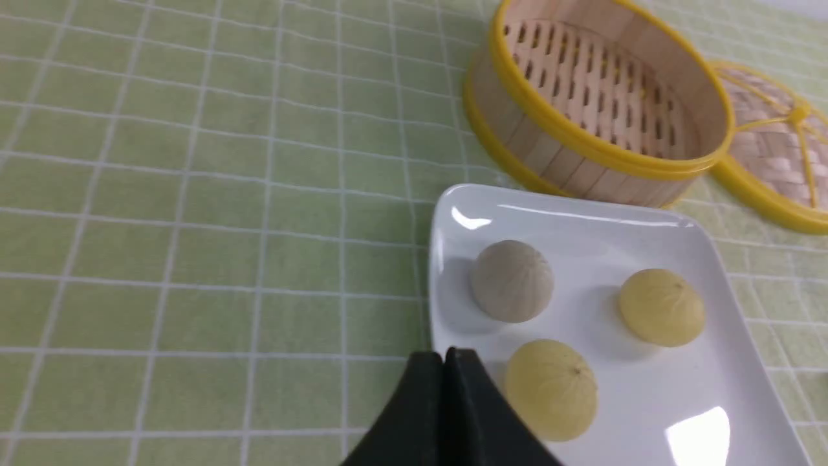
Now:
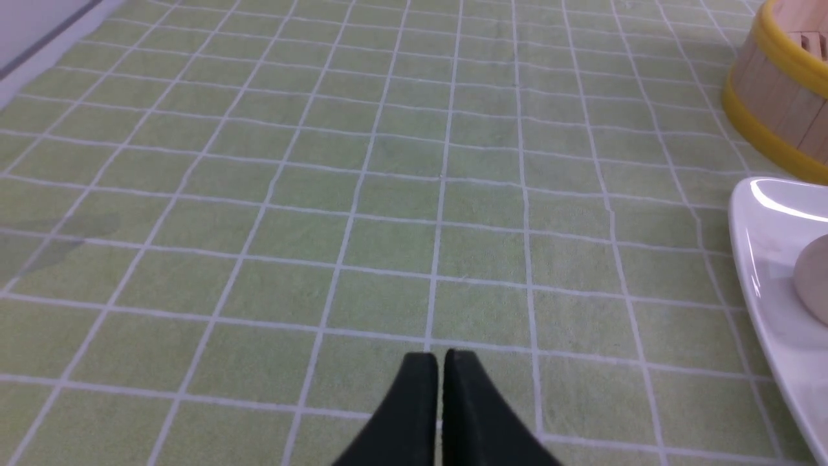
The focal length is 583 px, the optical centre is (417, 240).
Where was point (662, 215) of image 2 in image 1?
[387, 211]
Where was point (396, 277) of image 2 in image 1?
[127, 287]
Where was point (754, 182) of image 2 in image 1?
[458, 189]
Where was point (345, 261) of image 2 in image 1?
[72, 272]
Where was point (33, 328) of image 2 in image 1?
out of view
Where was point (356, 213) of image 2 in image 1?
[88, 215]
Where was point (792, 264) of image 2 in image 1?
[474, 259]
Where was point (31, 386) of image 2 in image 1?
out of view
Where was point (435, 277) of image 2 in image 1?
[166, 285]
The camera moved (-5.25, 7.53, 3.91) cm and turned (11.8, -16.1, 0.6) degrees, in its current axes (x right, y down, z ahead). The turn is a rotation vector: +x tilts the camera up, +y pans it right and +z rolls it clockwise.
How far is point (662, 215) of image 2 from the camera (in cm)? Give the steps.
Same point in image 1: (387, 211)
Lens distortion: small
Without the rotation = (387, 211) rotated by (-11.8, 16.1, -0.6) degrees = (555, 333)
Parallax in y = 333 - 215 = 118 px
Pixels from centre = 333 - 240 = 93 px
Depth = (focal length × move down - pixels from centre × move ahead) / parallax = (583 × 7.53 - 93 × 3.91) / 118 = (4389.99 - 363.63) / 118 = 4026.36 / 118 = 34.1 cm
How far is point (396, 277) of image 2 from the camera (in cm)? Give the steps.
Same point in image 1: (127, 287)
Lens distortion: small
Without the rotation = (127, 287) rotated by (-11.8, 16.1, -0.6) degrees = (305, 404)
Parallax in y = 404 - 277 = 127 px
Pixels from centre = 404 - 240 = 164 px
Depth = (focal length × move down - pixels from centre × move ahead) / parallax = (583 × 7.53 - 164 × 3.91) / 127 = (4389.99 - 641.24) / 127 = 3748.75 / 127 = 29.5 cm
